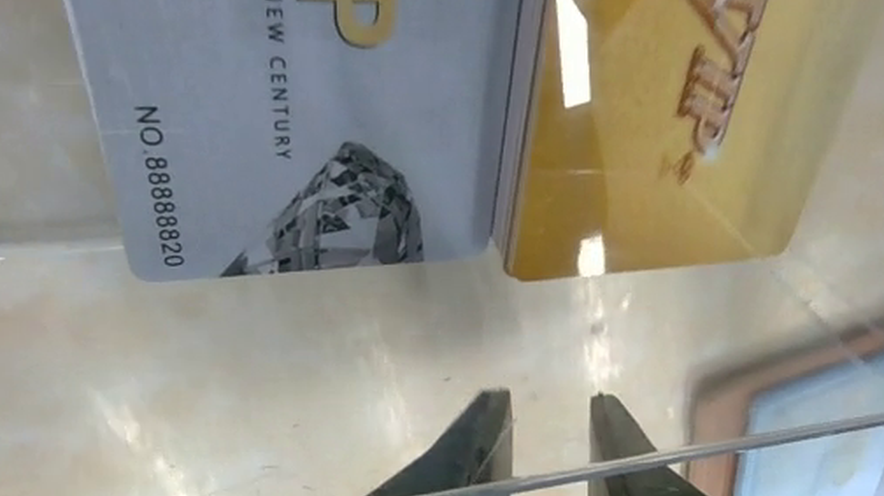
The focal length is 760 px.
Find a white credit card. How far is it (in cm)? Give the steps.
Location: (297, 27)
Endpoints: (90, 90), (511, 90)
Size in the image = 511 - 90 = 421 px
Real size ≈ 5.1 cm
Distance from the camera = focal length × real size / size in the image = 760 × 5.1 / 421 = 9.2 cm
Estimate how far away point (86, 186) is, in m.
0.113
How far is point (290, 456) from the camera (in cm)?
16.3
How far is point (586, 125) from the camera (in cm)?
11.0
